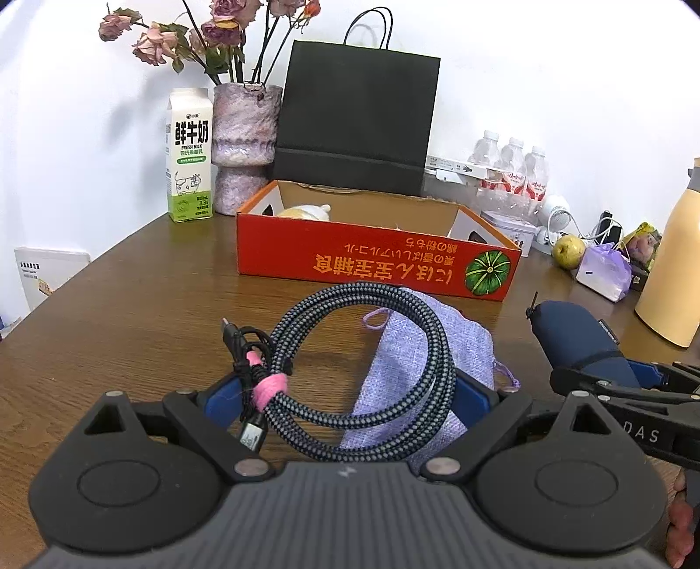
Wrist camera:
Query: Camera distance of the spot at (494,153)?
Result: around 591 millimetres
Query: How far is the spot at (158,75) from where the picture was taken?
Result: around 507 millimetres
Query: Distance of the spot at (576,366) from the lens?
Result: around 176 millimetres
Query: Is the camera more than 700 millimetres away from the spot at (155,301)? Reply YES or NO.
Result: NO
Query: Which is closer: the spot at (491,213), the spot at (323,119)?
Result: the spot at (323,119)
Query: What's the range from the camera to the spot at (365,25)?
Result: around 489 millimetres
